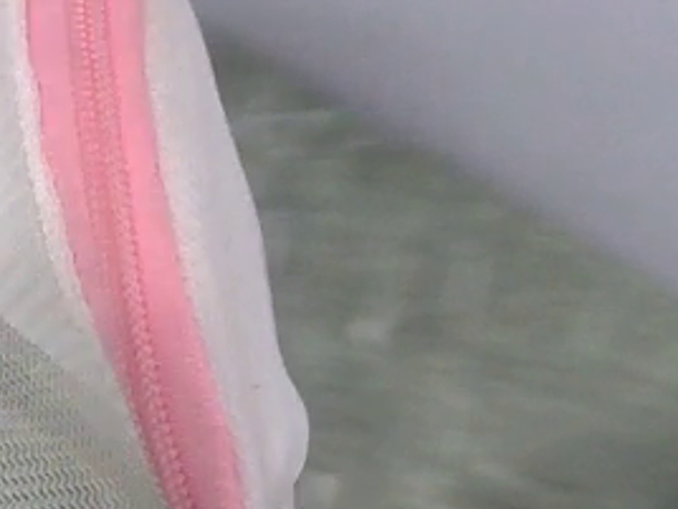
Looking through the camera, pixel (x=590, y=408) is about 0.525m away.
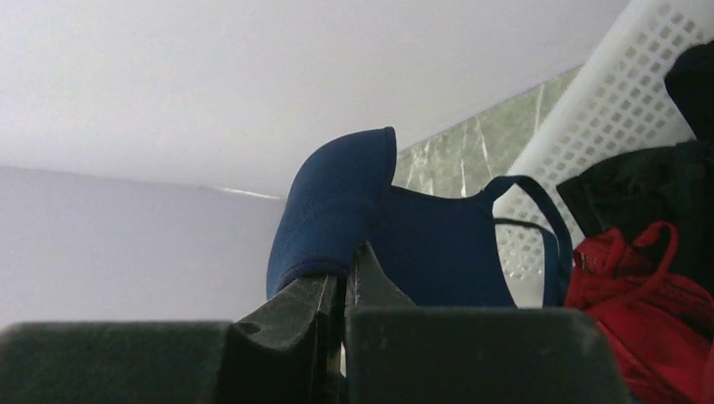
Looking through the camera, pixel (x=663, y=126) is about 0.331m away.
